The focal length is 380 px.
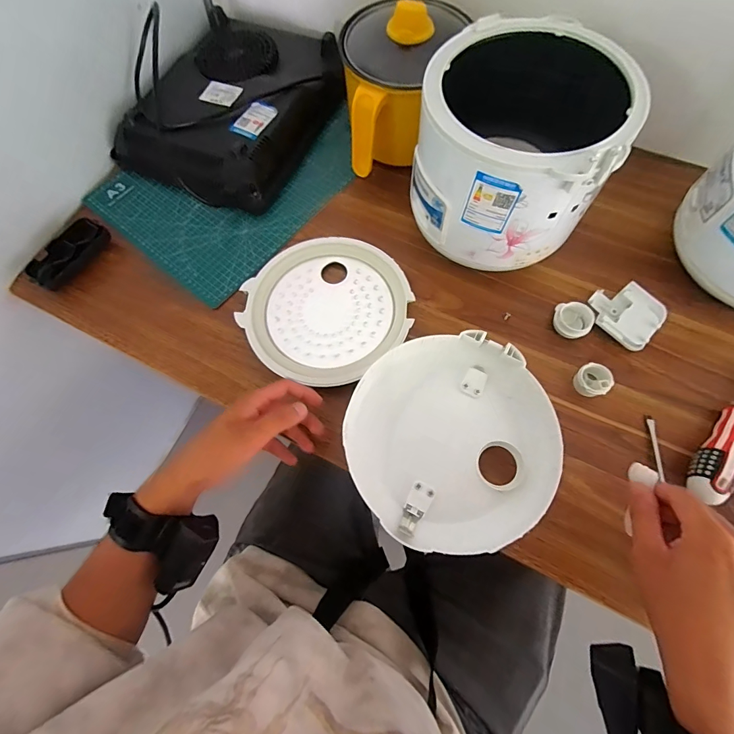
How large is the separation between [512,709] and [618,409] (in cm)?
37.6

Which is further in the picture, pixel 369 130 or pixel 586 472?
pixel 369 130

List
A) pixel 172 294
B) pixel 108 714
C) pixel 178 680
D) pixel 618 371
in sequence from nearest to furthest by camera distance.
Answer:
1. pixel 108 714
2. pixel 178 680
3. pixel 618 371
4. pixel 172 294

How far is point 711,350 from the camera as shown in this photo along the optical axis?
0.45 metres

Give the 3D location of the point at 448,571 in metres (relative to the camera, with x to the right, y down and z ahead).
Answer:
(0.107, 0.268, 0.493)

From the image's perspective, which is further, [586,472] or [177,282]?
[177,282]

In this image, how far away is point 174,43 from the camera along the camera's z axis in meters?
0.61

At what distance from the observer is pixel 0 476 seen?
2.385 ft

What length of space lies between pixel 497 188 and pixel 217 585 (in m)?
0.57

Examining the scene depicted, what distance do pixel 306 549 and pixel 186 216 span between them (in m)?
0.53

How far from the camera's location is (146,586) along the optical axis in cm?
35.1

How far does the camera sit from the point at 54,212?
0.54 meters

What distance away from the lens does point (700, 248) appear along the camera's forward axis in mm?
435

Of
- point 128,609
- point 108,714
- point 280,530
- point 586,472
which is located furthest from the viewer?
point 280,530

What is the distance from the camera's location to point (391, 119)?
19.05 inches

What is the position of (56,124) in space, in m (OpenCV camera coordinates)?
(-0.396, -0.309, 0.480)

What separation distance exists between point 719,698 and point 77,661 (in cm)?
43.2

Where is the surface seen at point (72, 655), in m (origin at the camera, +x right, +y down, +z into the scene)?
(-0.220, 0.215, 0.281)

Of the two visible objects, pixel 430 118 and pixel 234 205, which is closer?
pixel 430 118

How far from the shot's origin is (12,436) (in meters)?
0.71

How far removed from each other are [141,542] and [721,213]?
0.67 metres

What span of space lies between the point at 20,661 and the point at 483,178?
0.52 meters

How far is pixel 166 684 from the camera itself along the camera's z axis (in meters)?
0.28
